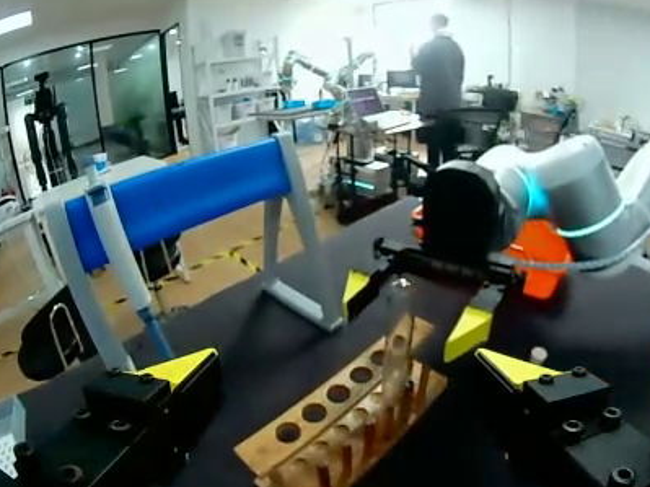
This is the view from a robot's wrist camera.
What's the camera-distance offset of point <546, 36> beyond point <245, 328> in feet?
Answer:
Close to 9.7 ft.
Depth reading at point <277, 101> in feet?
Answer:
I'd estimate 16.0 ft.
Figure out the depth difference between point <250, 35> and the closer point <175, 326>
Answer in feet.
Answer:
12.7 ft, approximately.
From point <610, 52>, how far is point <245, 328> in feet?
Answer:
Roughly 17.4 ft.
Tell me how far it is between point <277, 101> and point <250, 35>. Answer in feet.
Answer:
approx 3.8 ft
